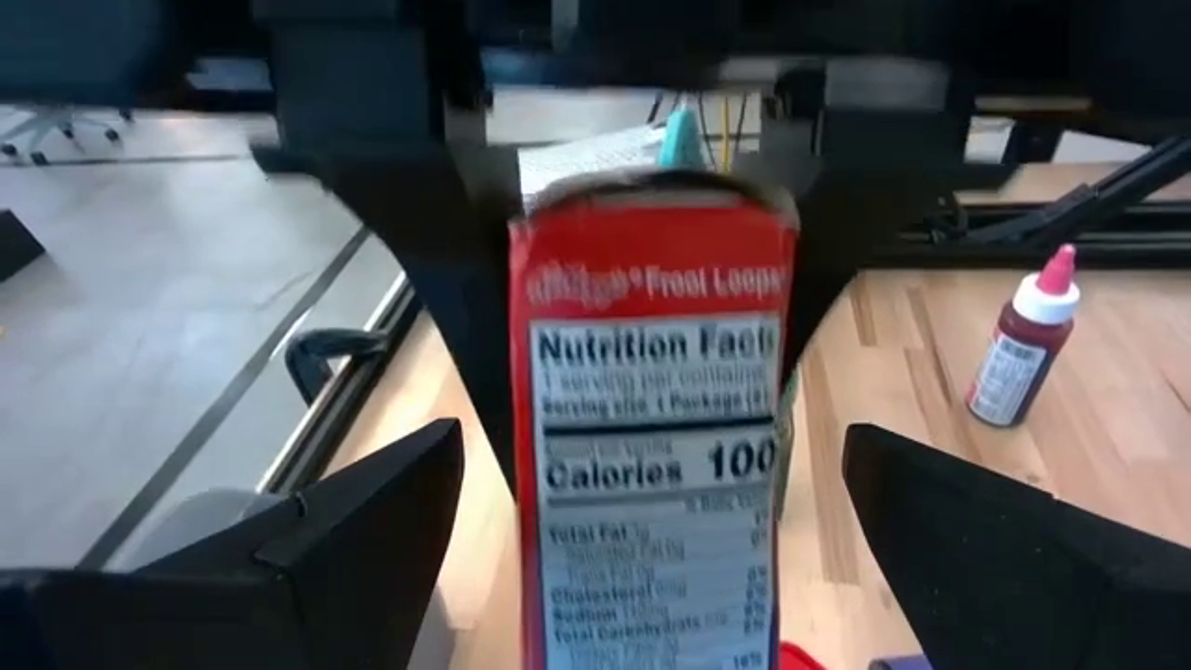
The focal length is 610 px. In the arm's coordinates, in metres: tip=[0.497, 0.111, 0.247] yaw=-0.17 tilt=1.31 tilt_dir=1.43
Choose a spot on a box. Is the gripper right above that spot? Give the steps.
Box: pixel (650, 428)
Going straight down, the gripper lands at: (656, 446)
Gap right in the picture ≈ 0.000 m
Gap up in the picture ≈ -0.016 m, ignoring height (the point only appears above the landing spot because of the viewpoint)
Picture right, in the arm's axes = (cos(yaw), sin(yaw)) = (cos(-0.17), sin(-0.17)) = (0.986, -0.169)
Picture up, in the arm's axes = (-sin(yaw), cos(yaw)) = (0.169, 0.986)
Move = gap right × picture right + gap up × picture up = 0.000 × (0.986, -0.169) + (-0.016) × (0.169, 0.986) = (-0.003, -0.016) m
Goal = tip + move = (0.497, 0.111) + (-0.003, -0.016) = (0.494, 0.095) m
Length of the move = √((-0.003)² + (-0.016)²) = 0.016 m
Lined up (within 0.02 m)? 0.016 < 0.02, so yes
